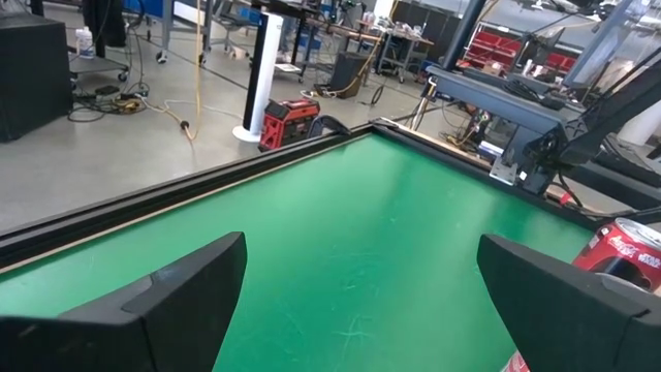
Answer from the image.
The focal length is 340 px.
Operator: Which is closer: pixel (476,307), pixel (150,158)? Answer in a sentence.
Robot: Pixel (476,307) is nearer the lens.
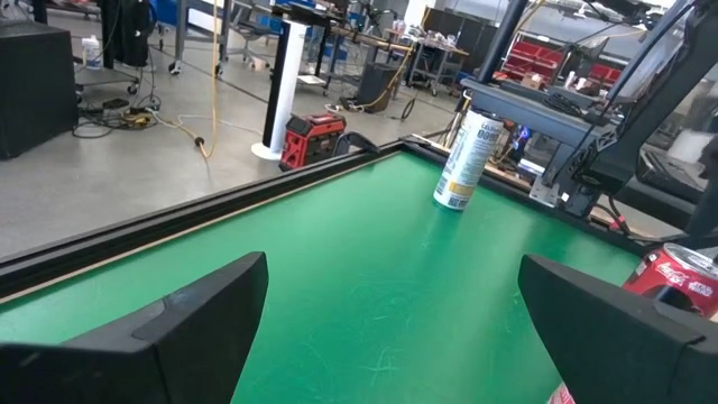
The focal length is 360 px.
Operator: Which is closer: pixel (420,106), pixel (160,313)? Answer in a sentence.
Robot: Pixel (160,313) is nearer the lens.
